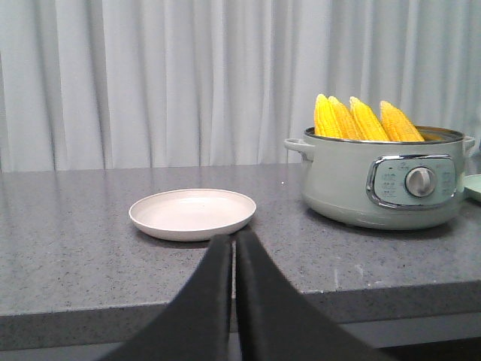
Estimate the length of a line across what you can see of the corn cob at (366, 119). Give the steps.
Real size ≈ 3.7 cm
Endpoints: (358, 125), (375, 115)
Apparent size = sqrt((375 - 358)^2 + (125 - 115)^2) = 20 px
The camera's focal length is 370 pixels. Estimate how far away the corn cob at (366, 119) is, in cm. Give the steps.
Distance = focal length * real size / apparent size = 370 * 3.7 / 20 = 68.5 cm
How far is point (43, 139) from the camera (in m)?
0.951
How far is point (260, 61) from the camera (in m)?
0.959
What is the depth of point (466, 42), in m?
1.007
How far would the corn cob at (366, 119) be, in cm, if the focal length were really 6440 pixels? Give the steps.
Distance = focal length * real size / apparent size = 6440 * 3.7 / 20 = 1191.4 cm
